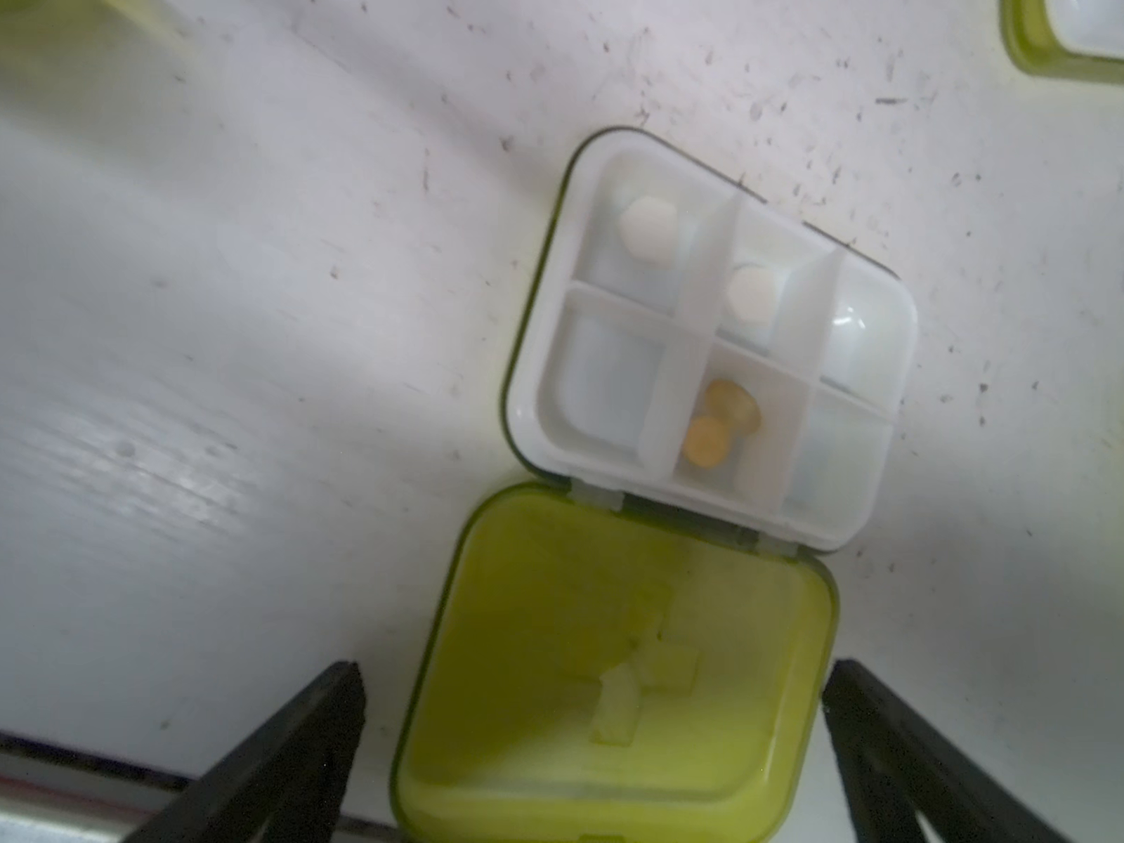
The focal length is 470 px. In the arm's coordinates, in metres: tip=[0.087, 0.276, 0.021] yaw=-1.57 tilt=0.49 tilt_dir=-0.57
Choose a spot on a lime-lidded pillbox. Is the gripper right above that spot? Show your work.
Lime-lidded pillbox: at (615, 560)
Where the gripper would land: (578, 642)
Offset right in the picture ≈ 0.009 m
Offset up in the picture ≈ 0.017 m
Picture right, in the arm's axes = (cos(yaw), sin(yaw)) = (cos(-1.57), sin(-1.57)) = (0.001, -1.000)
Picture up, in the arm's axes = (-sin(yaw), cos(yaw)) = (1.000, 0.001)
Move = offset right × picture right + offset up × picture up = 0.009 × (0.001, -1.000) + 0.017 × (1.000, 0.001) = (0.017, -0.009) m
Goal = tip + move = (0.087, 0.276) + (0.017, -0.009) = (0.104, 0.267) m
Distance to move = √(0.017² + (-0.009)²) = 0.019 m
Lined up (within 0.02 m)? 0.019 < 0.02, so yes
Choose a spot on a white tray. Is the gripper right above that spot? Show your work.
White tray: at (629, 331)
Where the gripper would land: (578, 642)
Offset right in the picture ≈ 0.010 m
Offset up in the picture ≈ 0.067 m
Picture right, in the arm's axes = (cos(yaw), sin(yaw)) = (cos(-1.57), sin(-1.57)) = (0.001, -1.000)
Picture up, in the arm's axes = (-sin(yaw), cos(yaw)) = (1.000, 0.001)
Move = offset right × picture right + offset up × picture up = 0.010 × (0.001, -1.000) + 0.067 × (1.000, 0.001) = (0.067, -0.010) m
Goal = tip + move = (0.087, 0.276) + (0.067, -0.010) = (0.154, 0.266) m
Distance to move = √(0.067² + (-0.010)²) = 0.068 m
Lined up (within 0.02 m)? 0.068 ≥ 0.02, so no
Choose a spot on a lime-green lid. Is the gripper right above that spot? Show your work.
Lime-green lid: at (573, 577)
Where the gripper would land: (578, 642)
Offset right in the picture ≈ -0.002 m
Offset up in the picture ≈ 0.014 m
Picture right, in the arm's axes = (cos(yaw), sin(yaw)) = (cos(-1.57), sin(-1.57)) = (0.001, -1.000)
Picture up, in the arm's axes = (-sin(yaw), cos(yaw)) = (1.000, 0.001)
Move = offset right × picture right + offset up × picture up = -0.002 × (0.001, -1.000) + 0.014 × (1.000, 0.001) = (0.014, 0.002) m
Goal = tip + move = (0.087, 0.276) + (0.014, 0.002) = (0.101, 0.278) m
Distance to move = √(0.014² + 0.002²) = 0.014 m
Lined up (within 0.02 m)? 0.014 < 0.02, so yes
